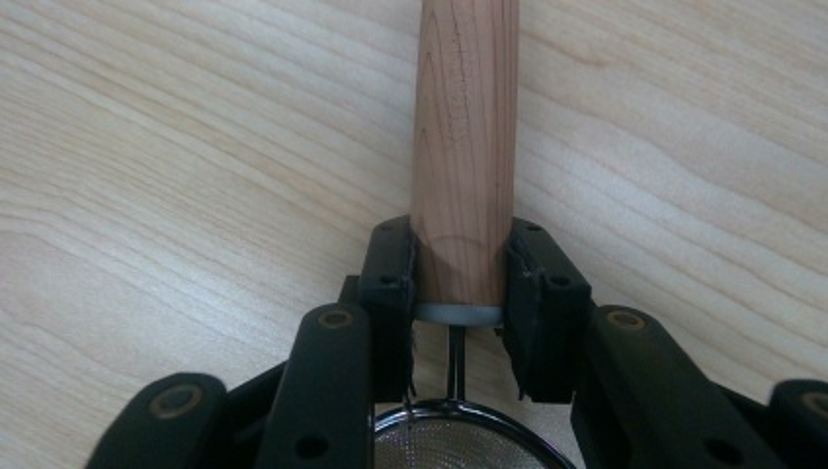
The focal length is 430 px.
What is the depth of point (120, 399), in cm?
11.7
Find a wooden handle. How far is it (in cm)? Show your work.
Position in the image: (465, 127)
Edge pixels: (413, 151), (514, 155)
Apparent size = sqrt((514 - 413)**2 + (155 - 151)**2) = 101 px
Actual size ~ 2.2 cm
Depth = focal length * actual size / apparent size = 430 * 2.2 / 101 = 9.4 cm
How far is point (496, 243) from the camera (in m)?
0.09
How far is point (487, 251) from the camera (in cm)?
9.0
